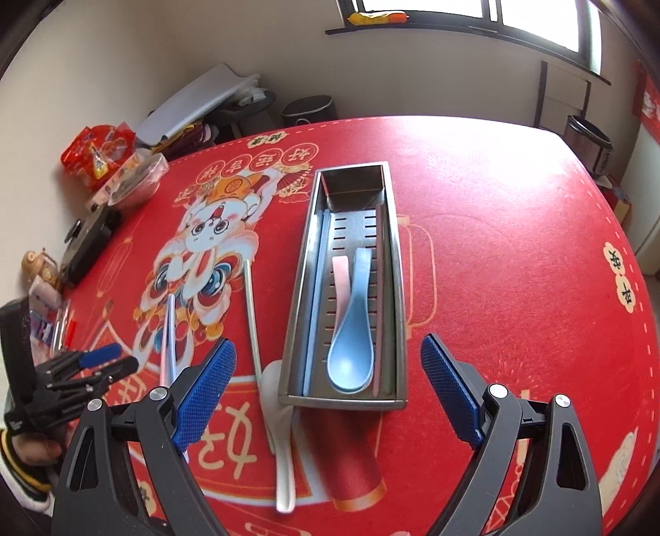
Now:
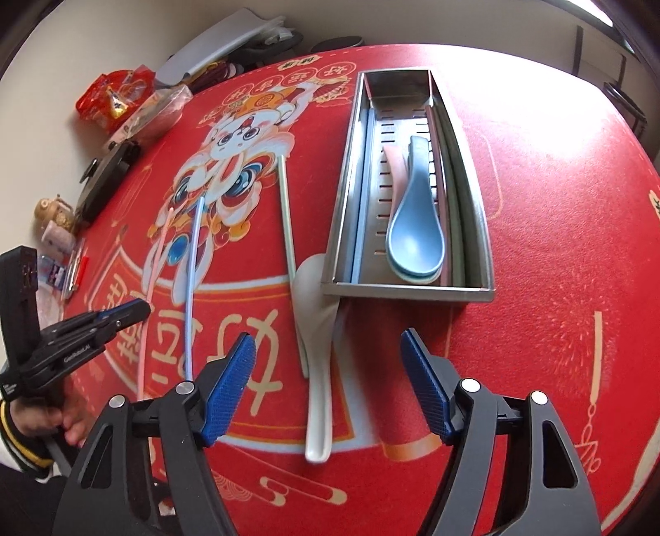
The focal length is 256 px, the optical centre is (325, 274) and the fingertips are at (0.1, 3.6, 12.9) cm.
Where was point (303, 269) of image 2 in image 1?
[267, 372]
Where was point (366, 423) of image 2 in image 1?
[320, 485]
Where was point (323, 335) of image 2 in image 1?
[284, 424]
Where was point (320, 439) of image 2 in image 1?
[286, 496]
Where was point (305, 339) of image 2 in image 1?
[271, 427]
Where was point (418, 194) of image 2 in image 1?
[356, 313]
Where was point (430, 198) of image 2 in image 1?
[365, 316]
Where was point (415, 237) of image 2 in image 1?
[350, 356]
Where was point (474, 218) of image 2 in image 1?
[398, 334]
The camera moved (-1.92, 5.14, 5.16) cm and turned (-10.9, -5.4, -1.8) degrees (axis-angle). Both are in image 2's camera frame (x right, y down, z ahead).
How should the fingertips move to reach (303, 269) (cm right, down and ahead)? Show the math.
In image 1: (267, 372)
Lens distortion: too large to triangulate
Depth by eye ≈ 18.8 cm
Right of the camera = (x - centre x) · depth / focal length = (303 - 325) · 18.8 / 256 = -1.6 cm
Down from the camera = (y - centre y) · depth / focal length = (269 - 274) · 18.8 / 256 = -0.4 cm
From the fingertips = (right, down, depth) - fingertips = (-1.6, -0.4, 18.8) - (0.1, 3.6, 12.9) = (-1.7, -4.0, 5.9) cm
Between the fingers? no
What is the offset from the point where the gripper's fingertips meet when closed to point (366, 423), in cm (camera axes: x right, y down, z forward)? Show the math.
In image 1: (320, 485)
Lens distortion: too large to triangulate
Depth by eye ≈ 14.2 cm
Right of the camera ≈ 2.6 cm
Down from the camera ≈ 9.5 cm
From the fingertips = (right, down, depth) - fingertips = (2.6, 9.5, 14.2) - (0.1, 3.6, 12.9) = (2.5, 5.9, 1.3) cm
Between the fingers? no
